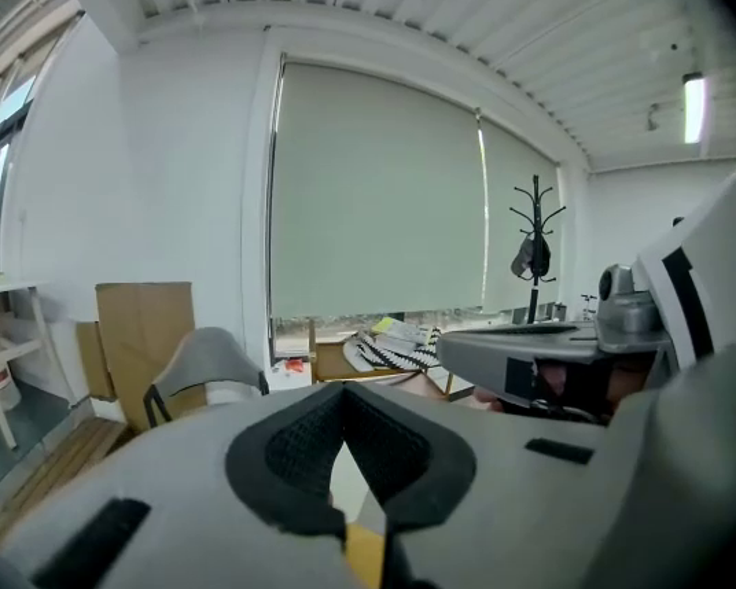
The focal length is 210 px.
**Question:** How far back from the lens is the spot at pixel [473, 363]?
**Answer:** Estimated at 126 millimetres.

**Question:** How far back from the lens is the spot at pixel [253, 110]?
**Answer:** Estimated at 761 millimetres.

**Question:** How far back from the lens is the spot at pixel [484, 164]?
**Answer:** Estimated at 1548 millimetres.

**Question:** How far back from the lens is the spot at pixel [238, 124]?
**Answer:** Estimated at 750 millimetres.

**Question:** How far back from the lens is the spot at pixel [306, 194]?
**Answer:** Estimated at 1120 millimetres.

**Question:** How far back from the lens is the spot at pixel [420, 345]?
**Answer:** Estimated at 882 millimetres.

